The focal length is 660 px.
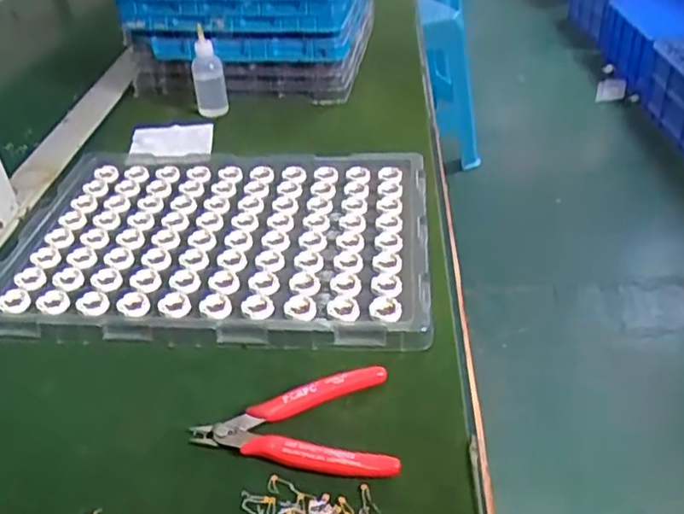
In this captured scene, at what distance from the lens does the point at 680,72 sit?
2.046 meters

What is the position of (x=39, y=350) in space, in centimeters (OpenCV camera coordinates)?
(-21.7, 6.7, 47.2)

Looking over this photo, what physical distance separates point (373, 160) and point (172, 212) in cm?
19.9

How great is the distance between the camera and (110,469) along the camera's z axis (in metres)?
0.393

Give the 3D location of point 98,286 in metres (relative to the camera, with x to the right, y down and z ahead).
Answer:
(-0.191, 0.023, 0.515)

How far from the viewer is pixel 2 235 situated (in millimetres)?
592

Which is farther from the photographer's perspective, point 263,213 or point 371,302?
point 263,213

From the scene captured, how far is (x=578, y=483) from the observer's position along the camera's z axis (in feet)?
3.983

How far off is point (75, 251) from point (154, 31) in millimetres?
364

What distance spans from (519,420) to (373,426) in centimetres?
104.8

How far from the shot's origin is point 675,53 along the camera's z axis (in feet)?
6.500

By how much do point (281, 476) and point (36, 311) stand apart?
236 millimetres

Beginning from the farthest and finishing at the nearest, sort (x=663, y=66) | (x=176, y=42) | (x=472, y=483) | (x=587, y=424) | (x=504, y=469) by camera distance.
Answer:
(x=663, y=66), (x=587, y=424), (x=504, y=469), (x=176, y=42), (x=472, y=483)

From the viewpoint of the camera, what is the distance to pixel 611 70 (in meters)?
2.465

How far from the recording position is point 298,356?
17.98 inches

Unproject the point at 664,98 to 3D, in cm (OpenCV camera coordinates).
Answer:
(106.7, -52.3, 217.5)

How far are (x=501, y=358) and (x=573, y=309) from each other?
18.7 cm

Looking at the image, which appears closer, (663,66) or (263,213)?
(263,213)

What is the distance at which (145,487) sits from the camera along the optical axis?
1.252ft

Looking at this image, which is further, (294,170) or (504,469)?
(504,469)

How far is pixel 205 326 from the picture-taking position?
18.33 inches

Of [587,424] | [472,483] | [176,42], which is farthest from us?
[587,424]

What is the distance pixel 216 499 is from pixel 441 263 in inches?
10.16
